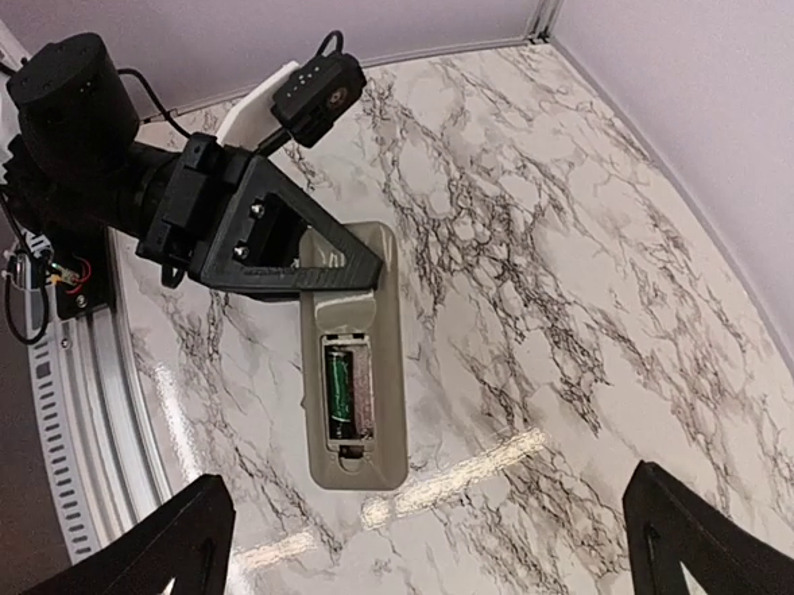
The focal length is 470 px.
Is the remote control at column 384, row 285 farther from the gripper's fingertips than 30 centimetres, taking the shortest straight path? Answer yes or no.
No
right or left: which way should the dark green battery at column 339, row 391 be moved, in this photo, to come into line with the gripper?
Right
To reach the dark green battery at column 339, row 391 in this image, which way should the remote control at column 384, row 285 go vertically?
Down
